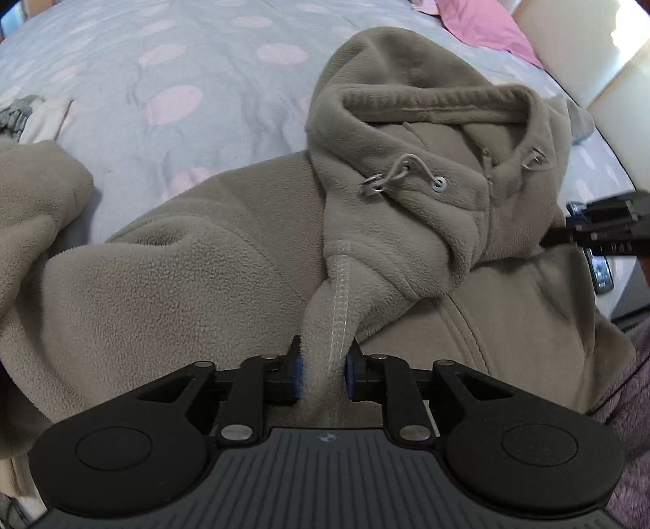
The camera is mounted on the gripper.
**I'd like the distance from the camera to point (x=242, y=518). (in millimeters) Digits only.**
35

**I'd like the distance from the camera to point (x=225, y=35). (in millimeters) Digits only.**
348

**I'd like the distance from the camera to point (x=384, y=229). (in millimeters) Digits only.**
160

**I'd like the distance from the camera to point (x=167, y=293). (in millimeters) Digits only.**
125

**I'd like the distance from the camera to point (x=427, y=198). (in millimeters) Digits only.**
161

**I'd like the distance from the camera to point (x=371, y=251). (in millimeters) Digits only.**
154

